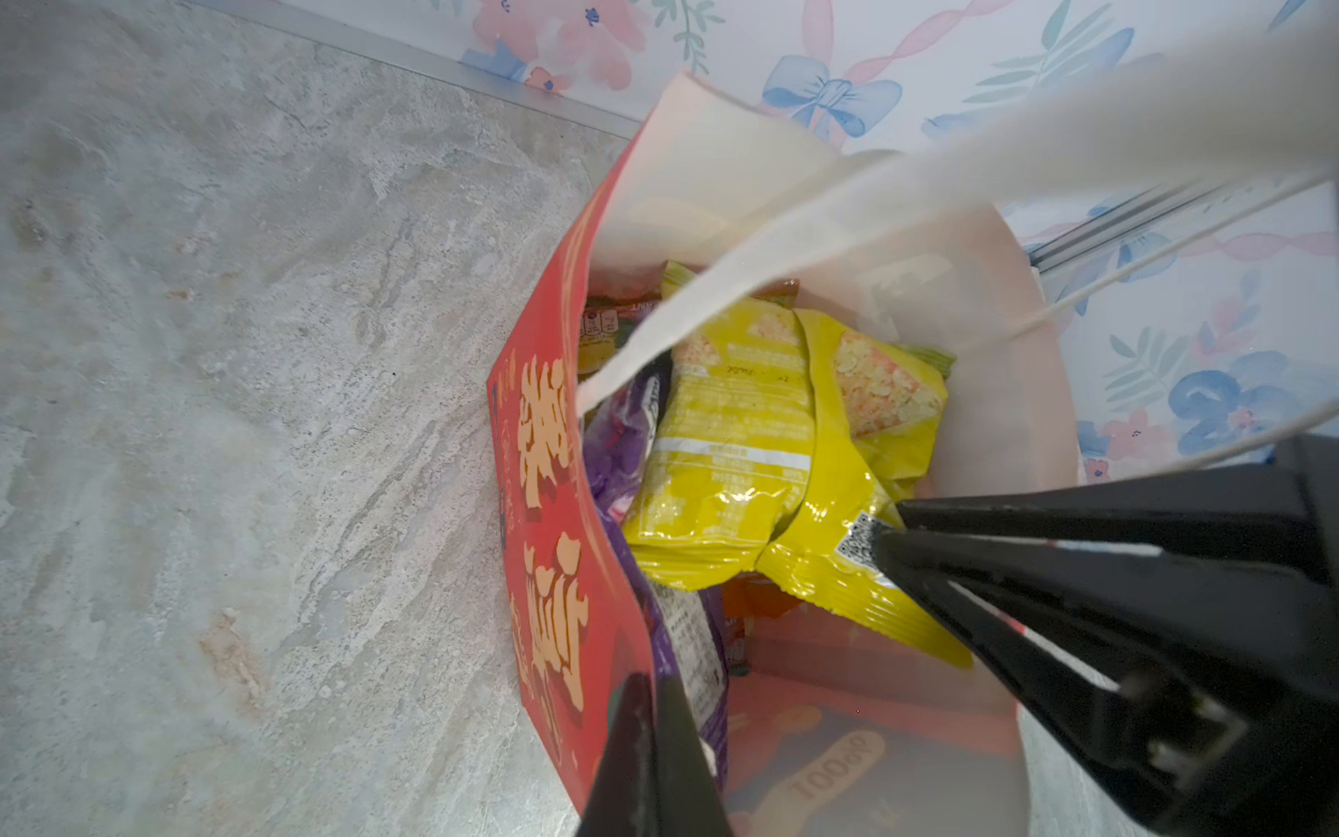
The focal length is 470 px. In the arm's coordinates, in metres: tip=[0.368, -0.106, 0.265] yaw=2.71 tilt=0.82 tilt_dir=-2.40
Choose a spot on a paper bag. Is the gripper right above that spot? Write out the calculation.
Paper bag: pixel (550, 508)
Spot straight below the gripper: (616, 676)
Gap right in the picture ~ -0.015 m
Gap up in the picture ~ 0.040 m
Picture right, in the arm's axes = (cos(yaw), sin(yaw)) = (cos(2.71), sin(2.71)) = (-0.908, 0.418)
Picture up, in the arm's axes = (-sin(yaw), cos(yaw)) = (-0.418, -0.908)
Move = gap right * picture right + gap up * picture up = -0.015 * (-0.908, 0.418) + 0.040 * (-0.418, -0.908) = (-0.003, -0.043) m
Goal = tip + move = (0.368, -0.106) + (-0.003, -0.043) = (0.365, -0.149) m
Distance to move = sqrt((-0.003)**2 + (-0.043)**2) = 0.043 m
Lined up (within 0.02 m)? 0.043 >= 0.02, so no
